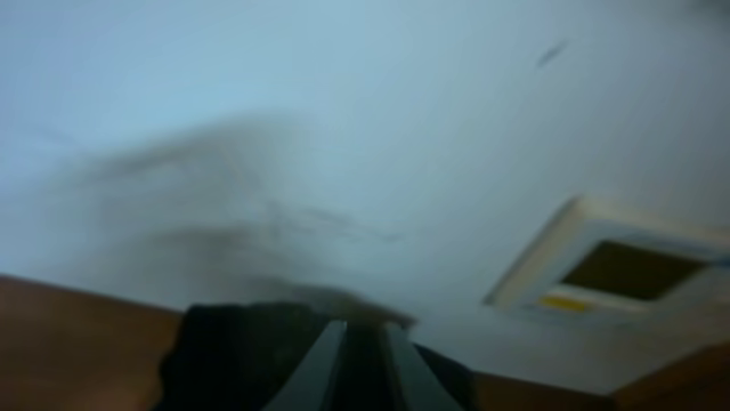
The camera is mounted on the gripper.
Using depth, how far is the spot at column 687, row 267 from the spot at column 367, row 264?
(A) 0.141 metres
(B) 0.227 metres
(B)
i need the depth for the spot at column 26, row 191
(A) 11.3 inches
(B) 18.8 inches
(A)
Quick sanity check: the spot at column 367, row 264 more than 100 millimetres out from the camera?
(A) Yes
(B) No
(A)
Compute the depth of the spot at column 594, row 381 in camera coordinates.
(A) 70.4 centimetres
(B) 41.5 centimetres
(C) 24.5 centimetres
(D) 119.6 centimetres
(B)
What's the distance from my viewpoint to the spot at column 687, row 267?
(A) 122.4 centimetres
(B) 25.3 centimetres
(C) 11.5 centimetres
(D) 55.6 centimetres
(B)
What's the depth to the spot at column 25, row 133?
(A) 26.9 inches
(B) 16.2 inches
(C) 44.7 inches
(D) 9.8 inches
(D)
